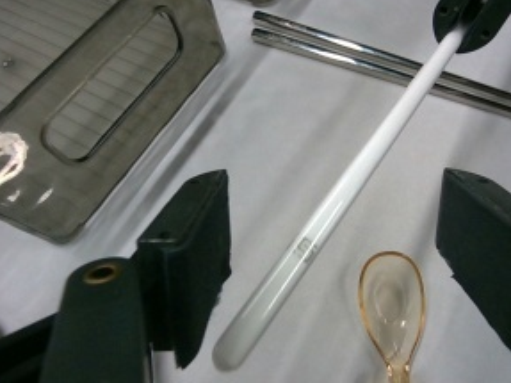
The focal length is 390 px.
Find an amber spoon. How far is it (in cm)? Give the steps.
Location: (390, 298)
Opposite edges: (362, 317), (424, 317)
Apparent size = 424 - 362 = 62 px
Real size ≈ 2.7 cm
Depth = focal length · real size / apparent size = 390 · 2.7 / 62 = 17.0 cm
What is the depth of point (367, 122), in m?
0.215
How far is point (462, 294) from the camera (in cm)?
16.8
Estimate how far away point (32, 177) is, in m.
0.158
